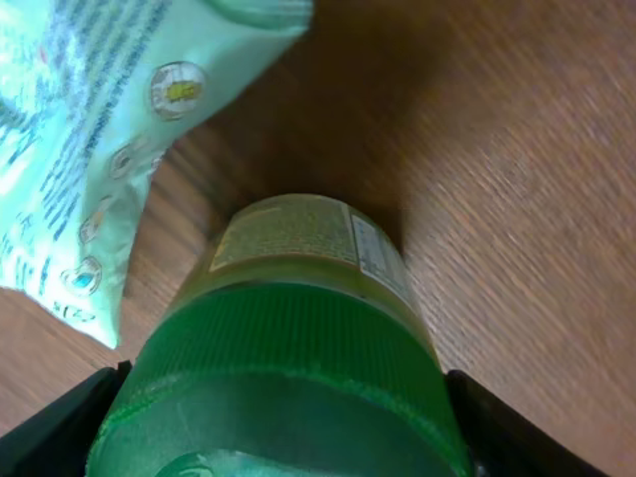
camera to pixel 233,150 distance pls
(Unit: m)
Around 0.132 m.
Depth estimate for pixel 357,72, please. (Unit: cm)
Around 12.4 cm.
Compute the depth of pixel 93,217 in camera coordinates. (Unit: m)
Around 0.098 m.
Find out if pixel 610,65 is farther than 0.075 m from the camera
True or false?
True.
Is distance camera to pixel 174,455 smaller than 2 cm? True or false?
False.
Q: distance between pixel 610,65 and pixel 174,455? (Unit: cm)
Around 14.3 cm.
